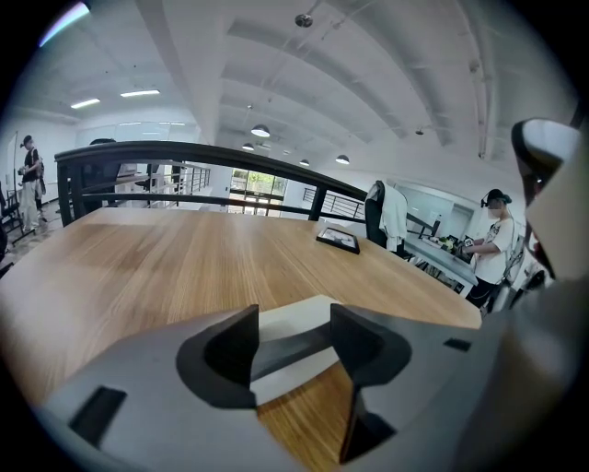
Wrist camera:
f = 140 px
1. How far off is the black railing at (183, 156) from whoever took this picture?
about 43.6 cm
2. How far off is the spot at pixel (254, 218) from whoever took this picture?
about 55.3 cm
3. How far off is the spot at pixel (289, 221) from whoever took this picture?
about 61.9 cm
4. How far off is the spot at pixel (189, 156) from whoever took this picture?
about 44.7 cm
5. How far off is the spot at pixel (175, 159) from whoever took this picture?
about 43.0 cm
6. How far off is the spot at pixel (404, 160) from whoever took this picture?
about 332.4 cm
